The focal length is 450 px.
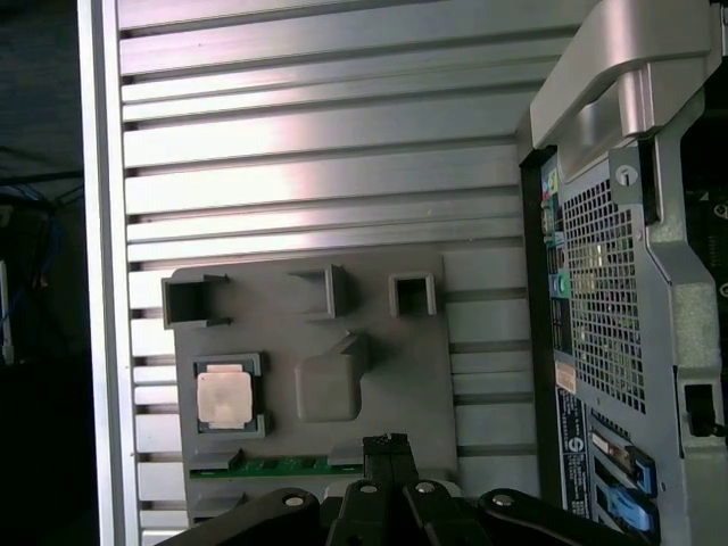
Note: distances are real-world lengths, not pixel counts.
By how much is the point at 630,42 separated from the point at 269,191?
0.263 meters

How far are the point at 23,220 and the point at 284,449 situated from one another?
4.268 ft

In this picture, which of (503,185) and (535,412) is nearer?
(535,412)

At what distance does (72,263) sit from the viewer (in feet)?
4.218

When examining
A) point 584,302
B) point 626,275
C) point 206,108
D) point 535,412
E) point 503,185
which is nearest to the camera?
point 626,275

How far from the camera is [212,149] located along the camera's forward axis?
372 mm

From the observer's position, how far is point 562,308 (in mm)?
298

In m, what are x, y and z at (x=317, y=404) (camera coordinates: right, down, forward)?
(-0.020, 0.059, 0.210)

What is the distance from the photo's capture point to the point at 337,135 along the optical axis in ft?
1.182

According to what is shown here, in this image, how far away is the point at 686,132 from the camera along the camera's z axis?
0.187 meters

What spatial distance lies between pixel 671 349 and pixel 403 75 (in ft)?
0.906

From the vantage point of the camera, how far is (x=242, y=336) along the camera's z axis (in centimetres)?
35.9

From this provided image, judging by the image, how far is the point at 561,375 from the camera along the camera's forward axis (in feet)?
1.008

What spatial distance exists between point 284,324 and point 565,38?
0.310 m

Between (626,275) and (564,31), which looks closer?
(626,275)

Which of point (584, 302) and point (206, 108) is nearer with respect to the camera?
point (584, 302)

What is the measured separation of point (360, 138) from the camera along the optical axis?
0.358 meters

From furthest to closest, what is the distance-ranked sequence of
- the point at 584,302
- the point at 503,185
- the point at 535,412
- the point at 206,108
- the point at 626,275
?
the point at 206,108 → the point at 503,185 → the point at 535,412 → the point at 584,302 → the point at 626,275

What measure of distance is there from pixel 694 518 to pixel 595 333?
0.324ft

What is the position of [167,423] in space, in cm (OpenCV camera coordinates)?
(-16.0, 12.1, 37.1)

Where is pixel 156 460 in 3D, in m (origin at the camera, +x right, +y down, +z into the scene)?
(-0.171, 0.152, 0.373)

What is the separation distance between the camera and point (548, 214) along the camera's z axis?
12.27 inches

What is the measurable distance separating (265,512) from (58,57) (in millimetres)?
1673
